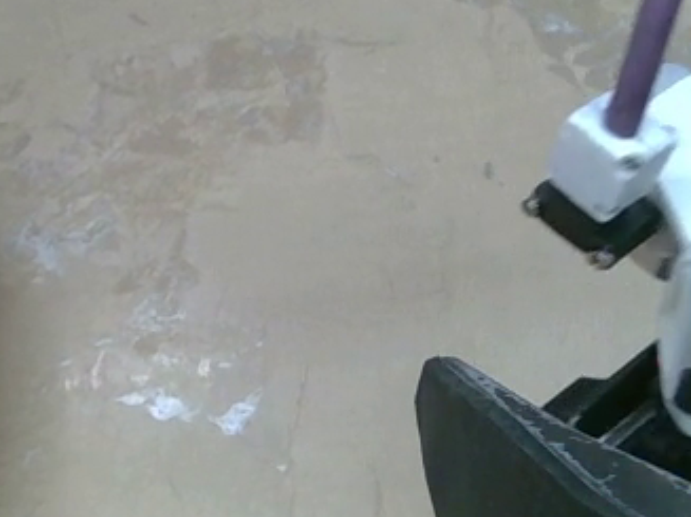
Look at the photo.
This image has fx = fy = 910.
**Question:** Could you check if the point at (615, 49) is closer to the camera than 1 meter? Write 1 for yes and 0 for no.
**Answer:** 1

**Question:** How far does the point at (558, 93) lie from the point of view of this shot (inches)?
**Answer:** 21.2 inches

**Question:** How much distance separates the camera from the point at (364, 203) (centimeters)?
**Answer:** 51.3 centimeters

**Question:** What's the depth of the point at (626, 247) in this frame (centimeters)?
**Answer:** 21.3 centimeters

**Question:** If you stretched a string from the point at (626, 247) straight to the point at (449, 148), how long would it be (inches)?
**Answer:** 12.5 inches

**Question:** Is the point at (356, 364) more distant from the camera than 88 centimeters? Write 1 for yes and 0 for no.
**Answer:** 0

